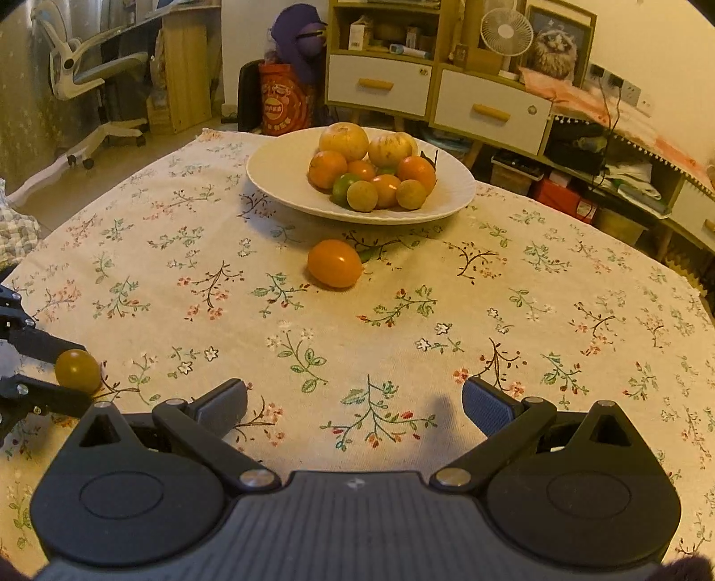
grip width for the loose orange fruit: 4.0 cm
camera depth of the white plate: 28.4 cm
